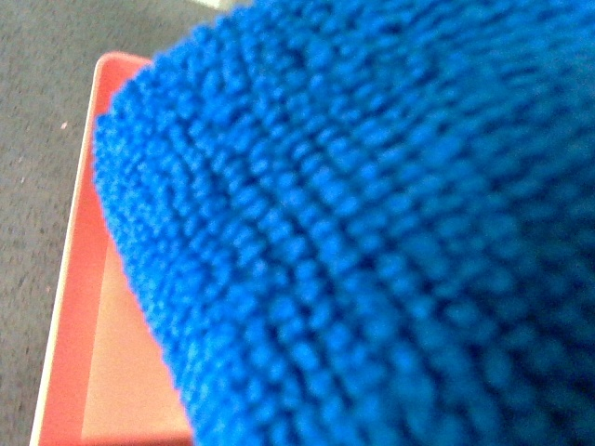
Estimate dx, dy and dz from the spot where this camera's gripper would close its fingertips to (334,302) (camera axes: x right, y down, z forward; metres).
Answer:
(-0.003, -0.013, -0.055)

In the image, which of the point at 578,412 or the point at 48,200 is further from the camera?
the point at 48,200

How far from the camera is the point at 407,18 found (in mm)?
50

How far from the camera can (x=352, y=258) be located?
0.147 feet

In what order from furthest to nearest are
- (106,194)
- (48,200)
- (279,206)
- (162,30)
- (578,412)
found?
(162,30) → (48,200) → (106,194) → (279,206) → (578,412)

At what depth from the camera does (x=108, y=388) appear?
28.2cm

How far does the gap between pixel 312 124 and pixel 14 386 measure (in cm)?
31.9

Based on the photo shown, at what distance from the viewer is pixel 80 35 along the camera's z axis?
34.6 centimetres

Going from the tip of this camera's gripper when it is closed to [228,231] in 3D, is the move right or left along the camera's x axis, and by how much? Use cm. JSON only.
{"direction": "left", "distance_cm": 1.9}

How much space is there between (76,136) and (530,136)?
14.36 inches

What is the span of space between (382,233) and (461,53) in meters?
0.024

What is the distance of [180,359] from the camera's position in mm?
61

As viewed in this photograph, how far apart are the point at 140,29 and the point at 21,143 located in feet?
0.538

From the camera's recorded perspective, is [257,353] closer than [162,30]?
Yes

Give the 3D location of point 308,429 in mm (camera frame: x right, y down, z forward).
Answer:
(1, 24, 43)

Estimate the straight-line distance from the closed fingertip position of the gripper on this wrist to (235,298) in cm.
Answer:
5.0

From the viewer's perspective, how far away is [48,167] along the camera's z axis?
1.006 ft

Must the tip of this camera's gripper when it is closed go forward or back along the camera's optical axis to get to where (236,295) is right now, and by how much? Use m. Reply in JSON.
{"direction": "back", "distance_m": 0.045}

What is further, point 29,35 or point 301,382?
point 29,35

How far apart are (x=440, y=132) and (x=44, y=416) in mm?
233

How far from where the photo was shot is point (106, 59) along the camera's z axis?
22.1cm

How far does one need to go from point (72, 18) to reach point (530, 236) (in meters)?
0.439

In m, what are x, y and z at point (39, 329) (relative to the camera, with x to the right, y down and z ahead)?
(-0.195, 0.077, 0.276)

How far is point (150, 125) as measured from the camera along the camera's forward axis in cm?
7.1

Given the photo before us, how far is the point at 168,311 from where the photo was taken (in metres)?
0.066

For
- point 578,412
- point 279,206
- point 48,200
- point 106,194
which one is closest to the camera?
point 578,412

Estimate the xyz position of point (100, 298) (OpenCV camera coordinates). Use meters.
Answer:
(-0.158, 0.057, 0.296)
